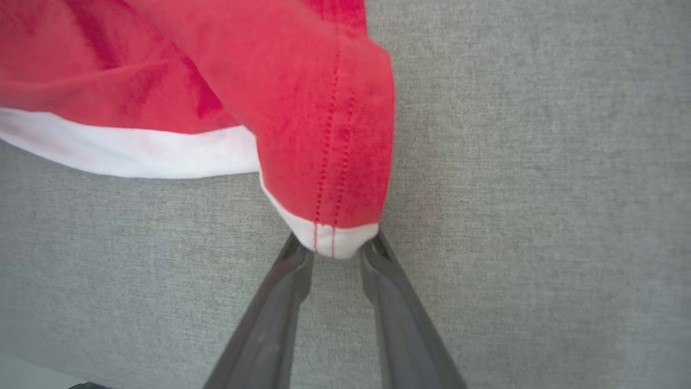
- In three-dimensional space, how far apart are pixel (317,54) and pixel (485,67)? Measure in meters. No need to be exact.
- 0.06 m.
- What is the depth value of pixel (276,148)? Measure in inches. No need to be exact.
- 3 in.
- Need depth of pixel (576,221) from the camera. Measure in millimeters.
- 88 mm.
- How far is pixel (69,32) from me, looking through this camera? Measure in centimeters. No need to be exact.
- 11 cm.
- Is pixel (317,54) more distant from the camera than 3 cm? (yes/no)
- Yes.
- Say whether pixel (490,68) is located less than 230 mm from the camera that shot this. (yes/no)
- Yes.
